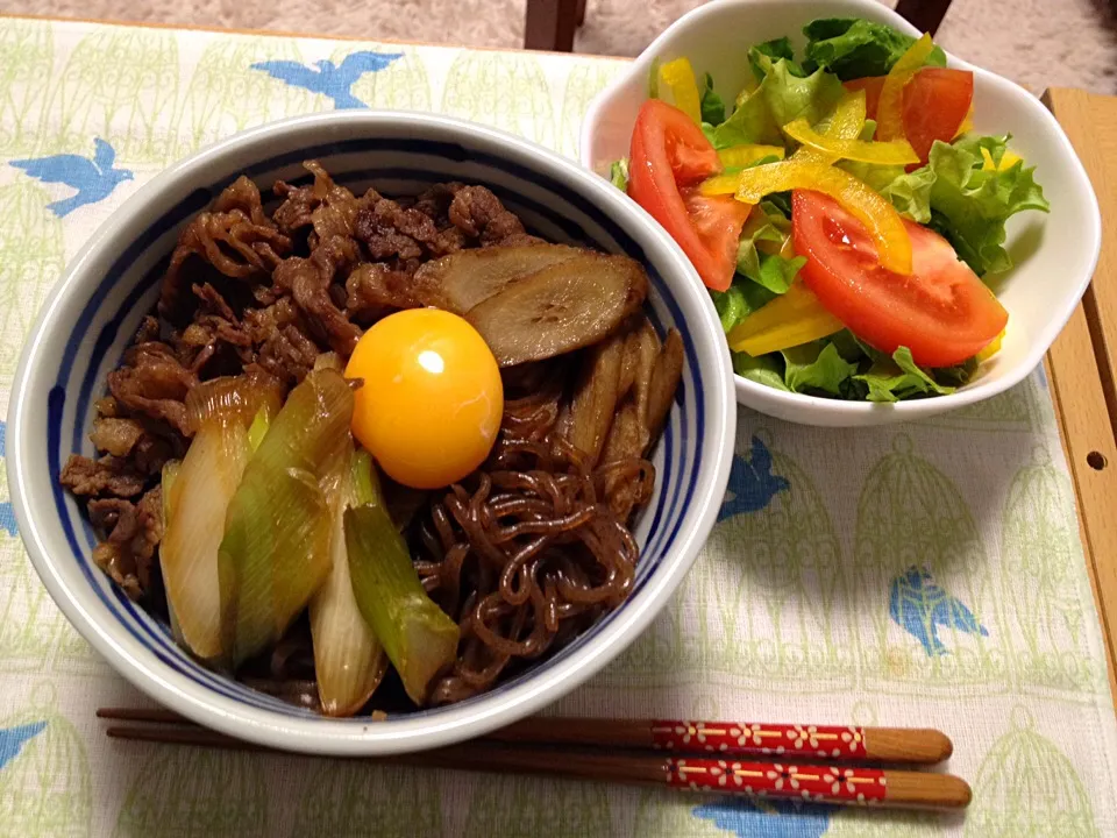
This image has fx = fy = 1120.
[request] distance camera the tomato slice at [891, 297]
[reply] 32.3 centimetres
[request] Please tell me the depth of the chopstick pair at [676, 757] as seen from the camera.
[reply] 28.8 centimetres
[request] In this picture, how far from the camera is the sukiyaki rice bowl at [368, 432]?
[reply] 25.1 centimetres
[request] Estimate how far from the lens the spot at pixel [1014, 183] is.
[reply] 34.3 centimetres
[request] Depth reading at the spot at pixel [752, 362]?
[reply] 33.4 centimetres
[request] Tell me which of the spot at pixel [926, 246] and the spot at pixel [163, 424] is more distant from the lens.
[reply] the spot at pixel [926, 246]
